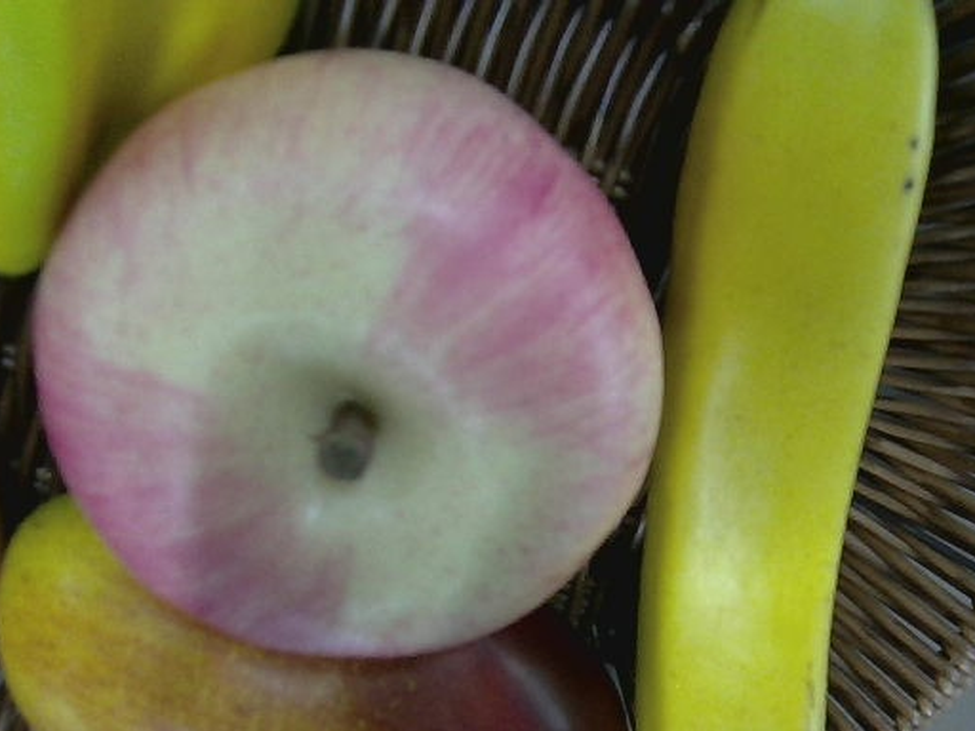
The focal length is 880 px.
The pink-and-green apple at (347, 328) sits 0.102 m from the camera.
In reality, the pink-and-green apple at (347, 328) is 0.079 m wide.
